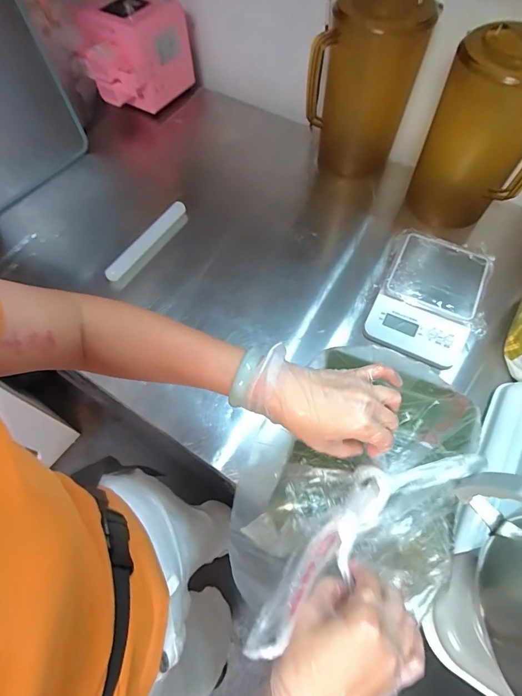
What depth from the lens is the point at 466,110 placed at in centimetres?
63.5

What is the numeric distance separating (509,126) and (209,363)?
63.5 cm

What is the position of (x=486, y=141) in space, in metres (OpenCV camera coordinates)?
(0.394, -0.361, 0.650)

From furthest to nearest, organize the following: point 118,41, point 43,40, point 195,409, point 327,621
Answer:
point 118,41 → point 43,40 → point 195,409 → point 327,621

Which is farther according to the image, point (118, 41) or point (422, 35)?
point (118, 41)

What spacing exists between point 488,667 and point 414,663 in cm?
23.6

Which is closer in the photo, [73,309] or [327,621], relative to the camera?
[327,621]

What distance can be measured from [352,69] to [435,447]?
0.670 m

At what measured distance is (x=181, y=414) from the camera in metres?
0.587

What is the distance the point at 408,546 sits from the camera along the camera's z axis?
1.149ft

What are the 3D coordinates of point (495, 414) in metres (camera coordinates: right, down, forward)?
(0.356, 0.102, 0.566)

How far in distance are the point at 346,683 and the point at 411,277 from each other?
1.877ft

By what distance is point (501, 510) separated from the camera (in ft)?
1.300

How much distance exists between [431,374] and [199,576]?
40.27 inches

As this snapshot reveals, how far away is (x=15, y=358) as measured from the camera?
10.83 inches

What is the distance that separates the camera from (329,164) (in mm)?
842

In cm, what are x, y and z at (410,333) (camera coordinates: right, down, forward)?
(25.3, -2.4, 62.7)

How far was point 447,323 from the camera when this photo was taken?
61.7 centimetres

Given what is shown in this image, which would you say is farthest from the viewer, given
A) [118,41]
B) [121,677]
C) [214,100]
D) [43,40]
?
[214,100]

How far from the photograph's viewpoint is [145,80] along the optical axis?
87.6 cm

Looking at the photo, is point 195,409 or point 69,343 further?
point 195,409

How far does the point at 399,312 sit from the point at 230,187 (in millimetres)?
625

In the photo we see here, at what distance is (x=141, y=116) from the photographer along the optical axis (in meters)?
0.966
